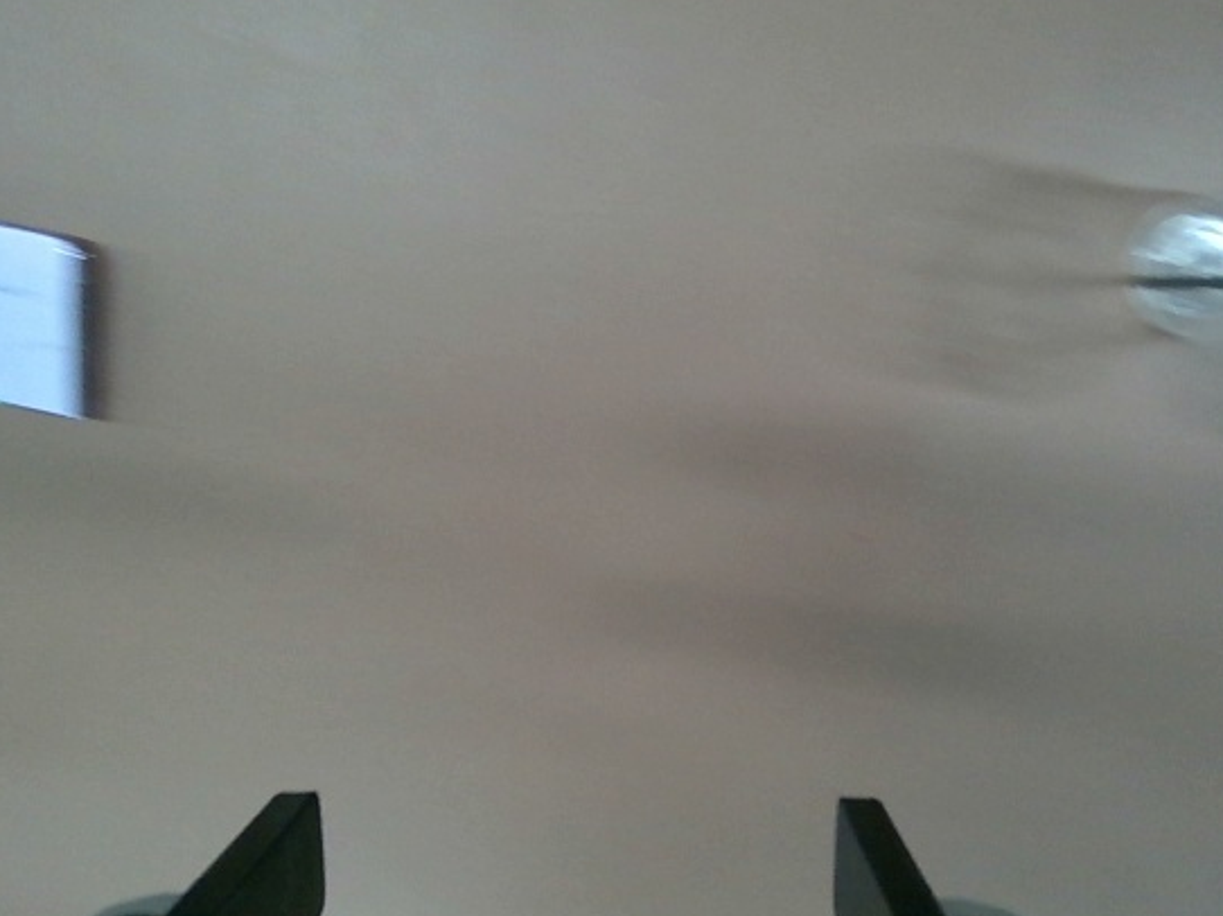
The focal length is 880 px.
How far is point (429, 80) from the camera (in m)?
0.383
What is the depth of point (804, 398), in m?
0.419
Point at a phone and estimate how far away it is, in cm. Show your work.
Location: (7, 310)
Edges: (11, 226), (11, 404)
Apparent size = 404 - 226 = 178 px
Actual size ≈ 8.4 cm
Depth = focal length * actual size / apparent size = 880 * 8.4 / 178 = 41.5 cm
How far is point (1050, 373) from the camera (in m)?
0.411
